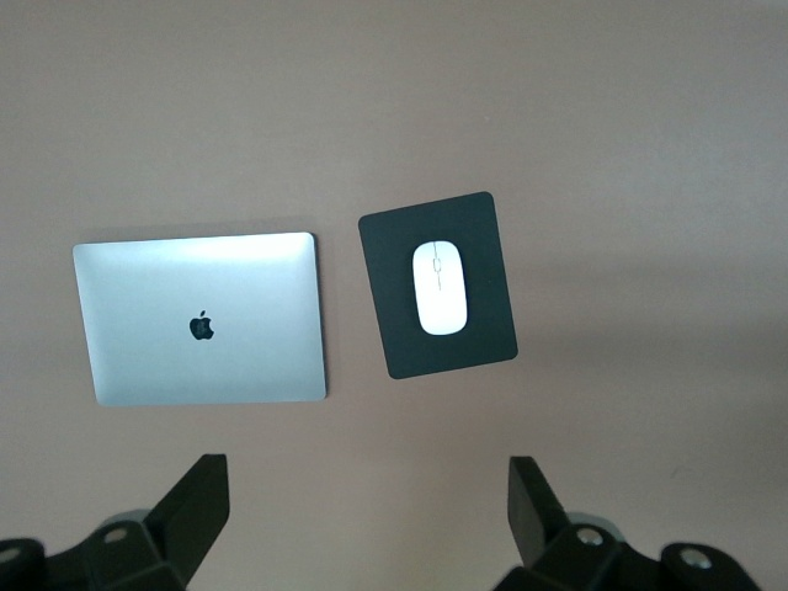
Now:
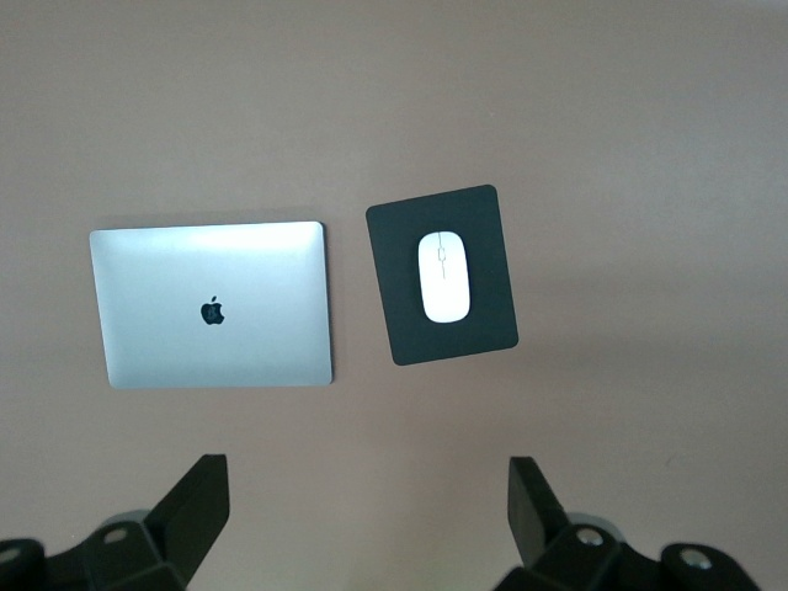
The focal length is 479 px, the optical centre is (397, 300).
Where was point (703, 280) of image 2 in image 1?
[708, 287]
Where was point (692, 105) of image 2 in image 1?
[695, 106]
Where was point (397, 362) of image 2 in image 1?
[392, 376]
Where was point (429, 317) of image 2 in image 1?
[425, 329]
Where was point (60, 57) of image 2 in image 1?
[37, 64]
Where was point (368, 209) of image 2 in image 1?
[361, 219]
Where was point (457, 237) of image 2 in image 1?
[453, 246]
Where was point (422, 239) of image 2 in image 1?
[417, 249]
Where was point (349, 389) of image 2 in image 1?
[344, 404]
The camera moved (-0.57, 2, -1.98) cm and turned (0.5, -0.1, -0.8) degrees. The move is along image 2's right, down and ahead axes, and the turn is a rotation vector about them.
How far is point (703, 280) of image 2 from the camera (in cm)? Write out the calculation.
Match in image 1: (708, 287)
Lens distortion: small
Corrected for the turn = (708, 287) rotated by (-0.5, 0.1, 0.8) degrees = (709, 296)
Disparity in y = 296 - 280 = 16 px
Pixels from centre = 296 - 300 = -4 px
Depth = (focal length × move down - pixels from centre × move ahead) / disparity = (479 × 2 - (-4) × (-1.98)) / 16 = (958 - 7.92) / 16 = 950.08 / 16 = 59.4 cm
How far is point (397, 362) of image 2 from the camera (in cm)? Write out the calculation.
Match in image 1: (392, 376)
Lens distortion: small
Corrected for the turn = (392, 376) rotated by (-0.5, 0.1, 0.8) degrees = (392, 380)
Disparity in y = 380 - 362 = 18 px
Pixels from centre = 380 - 300 = 80 px
Depth = (focal length × move down - pixels from centre × move ahead) / disparity = (479 × 2 - 80 × (-1.98)) / 18 = (958 - (-158.4)) / 18 = 1116.4 / 18 = 62.0 cm
